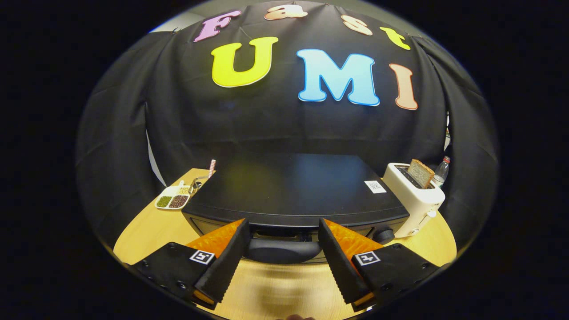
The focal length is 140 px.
Between the divided dish at (172, 198) and the toaster oven at (293, 191), the object deeper in the scene is the divided dish.
The estimated depth of the control knob at (384, 234) from the camera is 14 centimetres.
Taking depth into account, the spot at (277, 103) and the control knob at (384, 234) are 55 centimetres apart.
The distance between the lens and the spot at (276, 201) is 18 centimetres.
Along the optical axis, the spot at (376, 139) is offset behind the spot at (319, 178) by 32 centimetres.
In this image, the spot at (178, 110) is behind the spot at (346, 193) by roughly 30 centimetres.
The depth gap between the spot at (364, 192) and the farther spot at (277, 103) is 31 centimetres.
In the real scene, the spot at (178, 110) and the divided dish at (172, 198) are separated by 47 centimetres, point to point.
